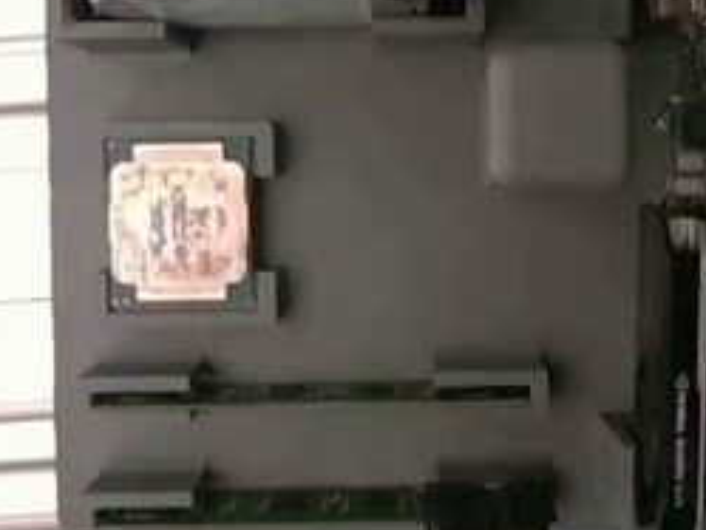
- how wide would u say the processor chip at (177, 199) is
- 4.3 cm.
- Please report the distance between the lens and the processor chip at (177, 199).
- 35.1 cm.
